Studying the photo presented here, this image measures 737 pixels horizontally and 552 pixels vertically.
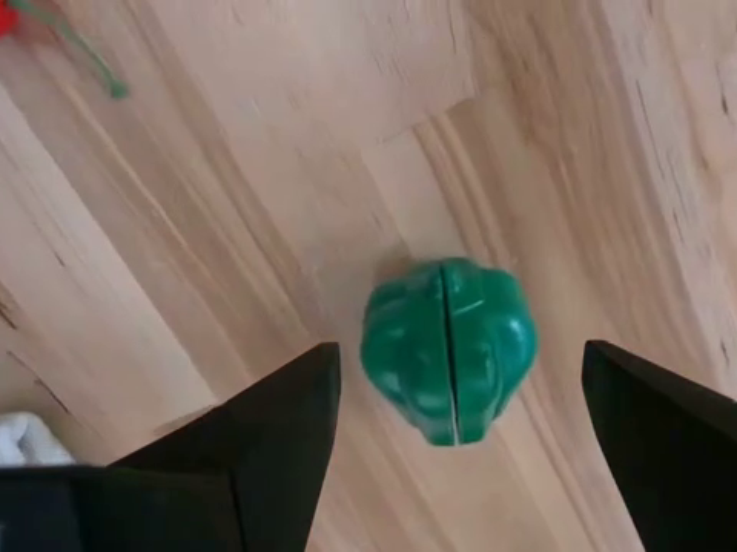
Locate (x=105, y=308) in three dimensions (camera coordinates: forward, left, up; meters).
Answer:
(0.181, 0.090, -0.011)

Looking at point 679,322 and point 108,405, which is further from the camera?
point 108,405

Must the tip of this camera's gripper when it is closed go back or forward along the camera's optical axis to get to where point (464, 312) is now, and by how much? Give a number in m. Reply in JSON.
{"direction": "forward", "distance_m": 0.018}

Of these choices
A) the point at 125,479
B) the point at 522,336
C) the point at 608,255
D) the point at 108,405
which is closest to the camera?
the point at 125,479

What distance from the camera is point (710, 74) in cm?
13.1

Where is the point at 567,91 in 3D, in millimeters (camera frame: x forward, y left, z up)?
(138, -57, 53)

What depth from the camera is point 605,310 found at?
15.9cm

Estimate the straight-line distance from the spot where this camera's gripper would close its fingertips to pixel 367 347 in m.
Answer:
0.038

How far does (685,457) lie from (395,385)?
0.079 metres

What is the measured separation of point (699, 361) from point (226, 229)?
166mm

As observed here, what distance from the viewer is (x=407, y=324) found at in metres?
0.129

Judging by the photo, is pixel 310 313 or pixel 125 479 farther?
pixel 310 313

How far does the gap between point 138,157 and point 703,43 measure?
169mm

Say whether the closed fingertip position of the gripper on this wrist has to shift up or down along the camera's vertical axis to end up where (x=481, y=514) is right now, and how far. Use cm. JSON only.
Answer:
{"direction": "down", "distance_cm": 7.7}

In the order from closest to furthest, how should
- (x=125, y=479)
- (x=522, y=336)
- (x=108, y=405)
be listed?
(x=125, y=479), (x=522, y=336), (x=108, y=405)

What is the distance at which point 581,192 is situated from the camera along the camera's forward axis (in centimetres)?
14.7

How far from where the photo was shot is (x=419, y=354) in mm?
126

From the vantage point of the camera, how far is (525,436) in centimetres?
18.0

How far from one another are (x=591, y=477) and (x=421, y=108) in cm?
15.0

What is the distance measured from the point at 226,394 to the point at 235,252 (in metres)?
0.055

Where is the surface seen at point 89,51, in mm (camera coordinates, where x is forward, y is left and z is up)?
(152, 80, 65)

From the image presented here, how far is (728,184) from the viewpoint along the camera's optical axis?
0.141m

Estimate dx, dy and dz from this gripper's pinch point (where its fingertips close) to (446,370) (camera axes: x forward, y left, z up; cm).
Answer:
(1.7, 0.3, -0.5)

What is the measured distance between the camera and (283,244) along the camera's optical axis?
16.5 centimetres

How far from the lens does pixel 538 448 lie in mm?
181

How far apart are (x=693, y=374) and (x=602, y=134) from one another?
0.302ft

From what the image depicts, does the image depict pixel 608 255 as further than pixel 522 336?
Yes
